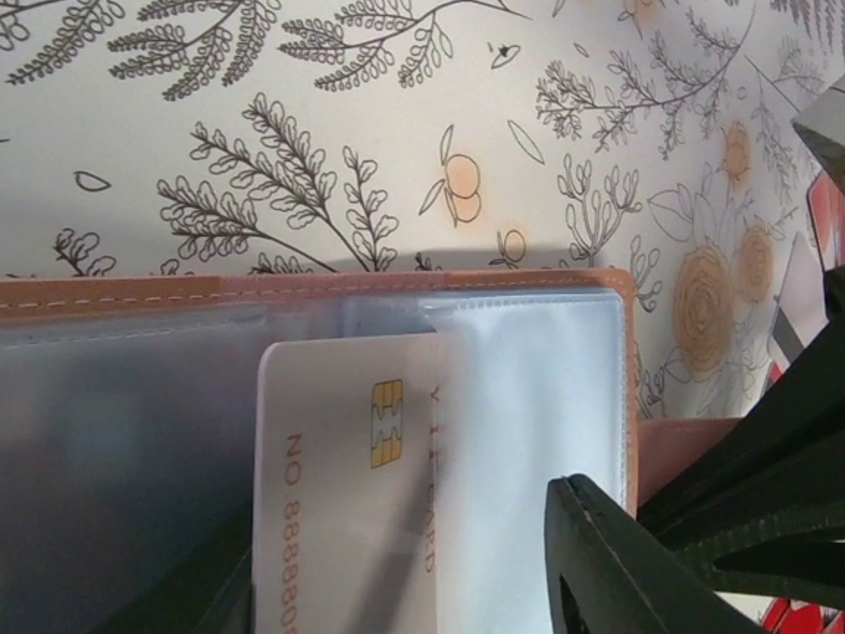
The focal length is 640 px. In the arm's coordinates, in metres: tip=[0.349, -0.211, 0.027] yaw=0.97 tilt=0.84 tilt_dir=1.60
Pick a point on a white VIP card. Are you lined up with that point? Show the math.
White VIP card: at (347, 428)
Where the gripper would land if lowered straight down: (405, 498)
Offset right in the picture: about -0.013 m
Offset up in the picture: about 0.013 m
Picture right, in the arm's axes = (cos(yaw), sin(yaw)) = (cos(0.97), sin(0.97)) = (0.565, 0.825)
Picture up, in the arm's axes = (-sin(yaw), cos(yaw)) = (-0.825, 0.565)
Move = offset right * picture right + offset up * picture up = -0.013 * (0.565, 0.825) + 0.013 * (-0.825, 0.565) = (-0.018, -0.003) m
Goal = tip + move = (0.349, -0.211) + (-0.018, -0.003) = (0.331, -0.214) m
Distance to move = sqrt((-0.018)^2 + (-0.003)^2) = 0.018 m
Lined up (within 0.02 m)? 0.018 < 0.02, so yes
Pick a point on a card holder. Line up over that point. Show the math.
Card holder: at (27, 409)
Where the gripper would land if lowered straight down: (405, 498)
Offset right in the picture: about -0.051 m
Offset up in the picture: about 0.020 m
Picture right, in the arm's axes = (cos(yaw), sin(yaw)) = (cos(0.97), sin(0.97)) = (0.565, 0.825)
Picture up, in the arm's axes = (-sin(yaw), cos(yaw)) = (-0.825, 0.565)
Move = offset right * picture right + offset up * picture up = -0.051 * (0.565, 0.825) + 0.020 * (-0.825, 0.565) = (-0.045, -0.031) m
Goal = tip + move = (0.349, -0.211) + (-0.045, -0.031) = (0.304, -0.242) m
Distance to move = sqrt((-0.045)^2 + (-0.031)^2) = 0.055 m
Already lined up (within 0.02 m)? 0.055 >= 0.02, so no
